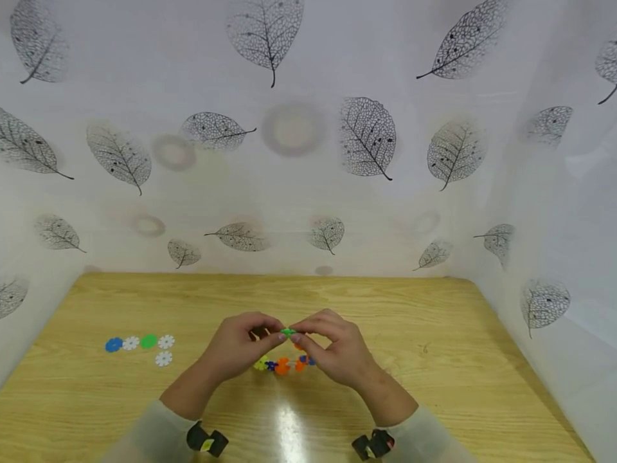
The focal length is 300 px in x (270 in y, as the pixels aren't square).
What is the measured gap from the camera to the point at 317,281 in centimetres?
75.9

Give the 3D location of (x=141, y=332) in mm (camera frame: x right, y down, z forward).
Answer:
(-348, 235, 598)

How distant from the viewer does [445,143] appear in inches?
21.66

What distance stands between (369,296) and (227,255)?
0.351m

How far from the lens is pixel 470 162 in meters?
0.567

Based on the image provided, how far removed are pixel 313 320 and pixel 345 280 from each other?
0.308 metres

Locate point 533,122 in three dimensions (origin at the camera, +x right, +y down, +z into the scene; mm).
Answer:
(374, -203, 561)

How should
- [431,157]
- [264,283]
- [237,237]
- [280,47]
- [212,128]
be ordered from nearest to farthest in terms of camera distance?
[280,47]
[212,128]
[431,157]
[237,237]
[264,283]

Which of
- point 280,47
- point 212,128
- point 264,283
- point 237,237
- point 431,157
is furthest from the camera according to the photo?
point 264,283

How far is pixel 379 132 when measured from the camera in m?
0.508

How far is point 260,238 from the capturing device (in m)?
0.664

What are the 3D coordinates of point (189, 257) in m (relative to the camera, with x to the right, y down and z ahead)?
(-0.286, 0.071, 0.698)

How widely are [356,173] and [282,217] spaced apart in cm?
17.2

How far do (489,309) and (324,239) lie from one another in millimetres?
419

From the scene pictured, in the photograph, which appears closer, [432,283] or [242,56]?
[242,56]

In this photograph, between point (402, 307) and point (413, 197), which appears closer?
point (413, 197)

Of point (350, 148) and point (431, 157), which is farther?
point (431, 157)

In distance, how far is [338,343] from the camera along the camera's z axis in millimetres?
441

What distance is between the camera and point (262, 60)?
0.395m

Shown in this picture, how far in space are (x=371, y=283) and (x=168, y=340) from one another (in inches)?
19.11

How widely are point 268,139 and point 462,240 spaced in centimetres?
50.7

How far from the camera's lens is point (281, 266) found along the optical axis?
2.419 feet

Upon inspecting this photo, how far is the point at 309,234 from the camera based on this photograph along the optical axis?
660mm
